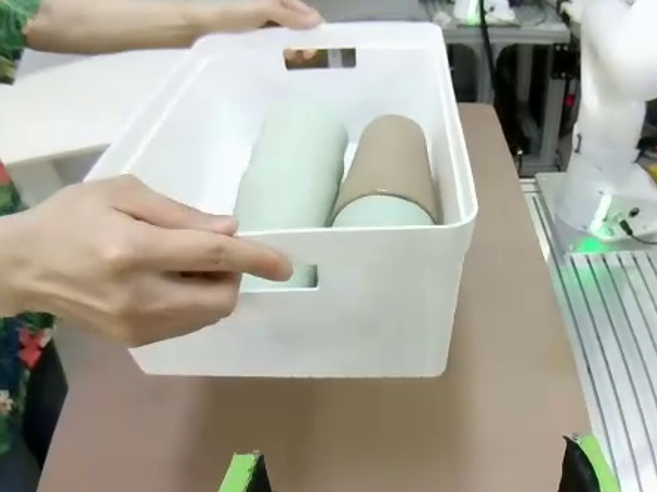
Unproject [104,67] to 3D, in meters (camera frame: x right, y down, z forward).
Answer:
(-0.680, -0.551, 1.482)

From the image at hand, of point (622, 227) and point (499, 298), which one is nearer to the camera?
point (499, 298)

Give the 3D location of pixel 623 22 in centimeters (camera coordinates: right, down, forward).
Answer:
(41.0, -32.9, 64.0)

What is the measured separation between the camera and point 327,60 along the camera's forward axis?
0.560 meters

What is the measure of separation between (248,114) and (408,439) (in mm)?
391

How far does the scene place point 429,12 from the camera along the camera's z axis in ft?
6.450

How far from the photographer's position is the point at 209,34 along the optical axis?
566mm

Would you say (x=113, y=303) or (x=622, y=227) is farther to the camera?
(x=622, y=227)

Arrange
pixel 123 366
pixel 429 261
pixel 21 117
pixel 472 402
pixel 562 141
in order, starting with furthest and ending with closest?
pixel 562 141
pixel 21 117
pixel 123 366
pixel 472 402
pixel 429 261

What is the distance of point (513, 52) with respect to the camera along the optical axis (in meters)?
2.275

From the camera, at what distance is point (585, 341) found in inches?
28.62

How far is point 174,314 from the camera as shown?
0.879 ft

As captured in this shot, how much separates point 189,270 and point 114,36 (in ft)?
1.509

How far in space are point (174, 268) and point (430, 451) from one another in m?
0.348

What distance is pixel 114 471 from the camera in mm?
513

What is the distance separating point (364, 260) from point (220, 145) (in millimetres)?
313

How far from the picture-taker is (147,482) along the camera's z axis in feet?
1.642

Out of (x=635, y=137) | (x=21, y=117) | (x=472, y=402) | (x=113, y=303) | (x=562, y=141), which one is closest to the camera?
(x=113, y=303)

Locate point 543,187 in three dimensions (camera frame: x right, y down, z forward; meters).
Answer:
(0.421, -0.122, 1.001)

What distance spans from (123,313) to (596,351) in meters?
0.685

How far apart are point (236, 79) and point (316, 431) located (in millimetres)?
390

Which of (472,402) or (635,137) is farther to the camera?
(635,137)

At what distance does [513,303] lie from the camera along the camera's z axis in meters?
0.623
